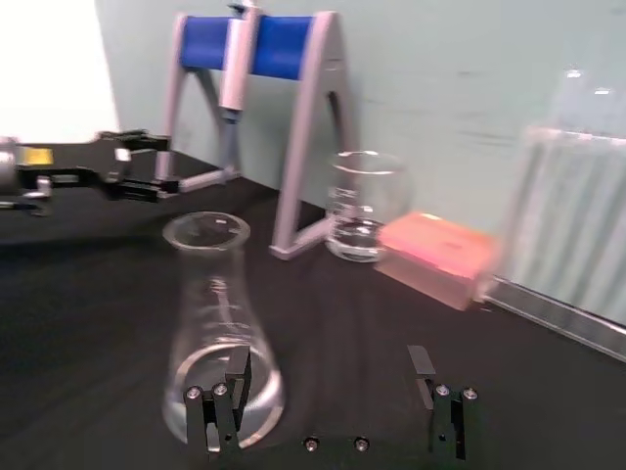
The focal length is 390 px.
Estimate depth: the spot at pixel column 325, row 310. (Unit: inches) 15.5 in
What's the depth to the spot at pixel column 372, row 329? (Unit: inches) 14.5 in
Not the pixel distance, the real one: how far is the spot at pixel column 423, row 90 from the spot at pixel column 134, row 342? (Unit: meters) 0.408 m
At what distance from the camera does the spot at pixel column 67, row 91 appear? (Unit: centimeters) 97.1 cm
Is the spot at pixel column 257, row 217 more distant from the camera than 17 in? yes
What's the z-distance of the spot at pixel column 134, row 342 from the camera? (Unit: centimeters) 34.2 cm
